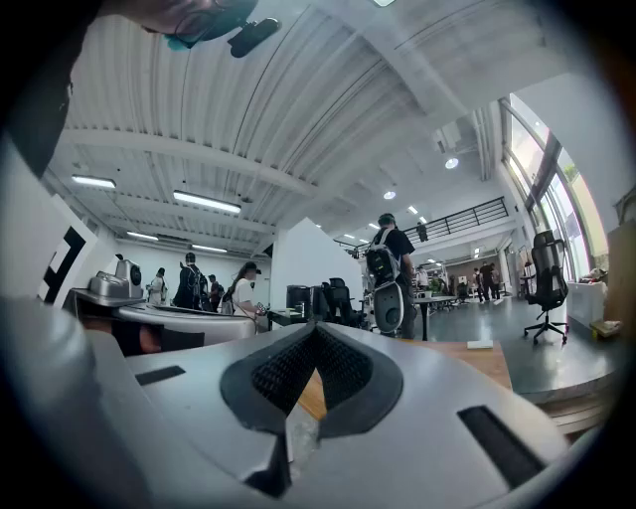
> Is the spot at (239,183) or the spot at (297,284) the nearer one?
the spot at (239,183)
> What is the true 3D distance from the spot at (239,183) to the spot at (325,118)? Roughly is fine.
roughly 1.7 m
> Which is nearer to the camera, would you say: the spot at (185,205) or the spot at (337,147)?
the spot at (337,147)
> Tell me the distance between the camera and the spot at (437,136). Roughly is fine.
roughly 2.9 m
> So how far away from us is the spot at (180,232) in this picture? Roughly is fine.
roughly 3.7 m
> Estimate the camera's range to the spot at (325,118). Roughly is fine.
roughly 1.3 m
